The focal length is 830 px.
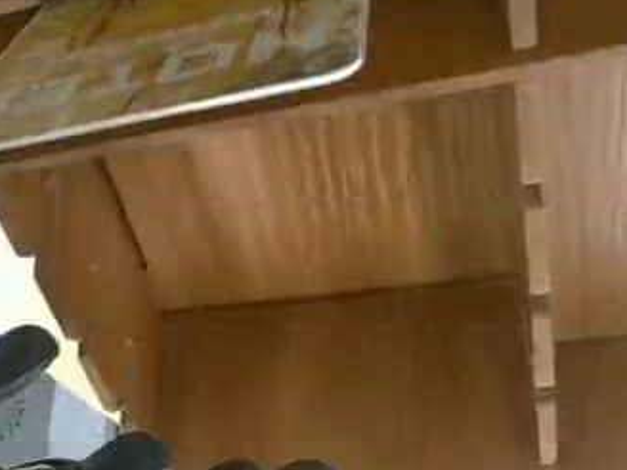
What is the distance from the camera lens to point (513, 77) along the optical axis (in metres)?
0.133

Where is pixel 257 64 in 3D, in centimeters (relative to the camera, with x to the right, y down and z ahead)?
(-0.6, -1.8, 8.7)

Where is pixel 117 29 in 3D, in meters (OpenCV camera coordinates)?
(-0.026, -0.028, 0.109)

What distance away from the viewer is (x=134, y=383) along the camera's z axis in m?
0.206

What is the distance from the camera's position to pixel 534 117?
5.51 inches

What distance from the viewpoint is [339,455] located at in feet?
0.660

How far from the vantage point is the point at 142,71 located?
0.306ft

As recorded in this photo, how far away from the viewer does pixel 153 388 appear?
0.218 metres

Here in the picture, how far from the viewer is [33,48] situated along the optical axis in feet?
0.366

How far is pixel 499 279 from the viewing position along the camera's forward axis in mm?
216

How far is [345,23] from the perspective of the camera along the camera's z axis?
0.296 feet
